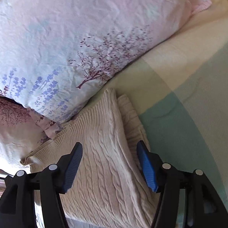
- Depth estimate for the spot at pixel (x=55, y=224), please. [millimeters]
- 35 millimeters.
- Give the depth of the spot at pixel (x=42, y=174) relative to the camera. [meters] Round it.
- 0.06 meters.
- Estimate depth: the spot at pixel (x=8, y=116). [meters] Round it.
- 0.24 meters.
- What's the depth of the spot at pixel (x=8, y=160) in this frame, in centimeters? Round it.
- 26 centimeters.
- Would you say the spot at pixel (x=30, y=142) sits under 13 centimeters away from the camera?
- Nope.
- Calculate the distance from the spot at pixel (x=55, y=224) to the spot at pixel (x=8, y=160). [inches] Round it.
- 14 inches.
